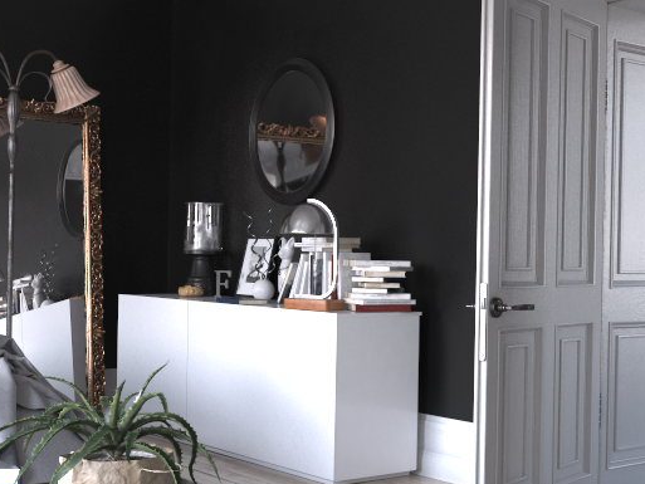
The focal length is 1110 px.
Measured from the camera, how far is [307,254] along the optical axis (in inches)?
251

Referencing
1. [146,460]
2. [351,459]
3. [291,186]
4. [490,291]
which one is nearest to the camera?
[146,460]

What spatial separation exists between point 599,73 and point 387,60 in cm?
162

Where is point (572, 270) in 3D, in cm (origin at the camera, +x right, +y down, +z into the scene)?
(110, 13, 485)

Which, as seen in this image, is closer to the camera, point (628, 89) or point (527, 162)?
point (527, 162)

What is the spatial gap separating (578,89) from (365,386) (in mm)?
1861

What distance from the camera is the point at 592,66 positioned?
4981 mm

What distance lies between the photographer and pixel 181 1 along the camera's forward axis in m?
8.23

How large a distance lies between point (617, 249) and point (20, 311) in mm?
4109

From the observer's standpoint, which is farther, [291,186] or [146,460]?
[291,186]

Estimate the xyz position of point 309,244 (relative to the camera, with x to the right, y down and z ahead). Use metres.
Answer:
(-0.07, 0.01, 6.28)

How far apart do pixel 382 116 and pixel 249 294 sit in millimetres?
1593

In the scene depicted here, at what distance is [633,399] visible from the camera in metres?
5.32

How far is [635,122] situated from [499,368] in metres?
1.66

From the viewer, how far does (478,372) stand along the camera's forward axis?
4.24 meters

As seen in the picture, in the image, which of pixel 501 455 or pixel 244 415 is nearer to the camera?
pixel 501 455

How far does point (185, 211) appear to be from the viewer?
7.53m

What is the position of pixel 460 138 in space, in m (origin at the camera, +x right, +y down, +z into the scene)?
(0.73, -0.54, 5.83)

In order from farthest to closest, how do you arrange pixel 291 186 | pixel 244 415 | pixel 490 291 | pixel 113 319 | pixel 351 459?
pixel 113 319
pixel 291 186
pixel 244 415
pixel 351 459
pixel 490 291

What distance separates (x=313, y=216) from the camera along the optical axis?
5.83 metres

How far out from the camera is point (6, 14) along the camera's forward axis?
7588 mm

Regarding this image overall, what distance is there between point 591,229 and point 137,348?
340 cm

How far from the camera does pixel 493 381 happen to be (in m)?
4.27
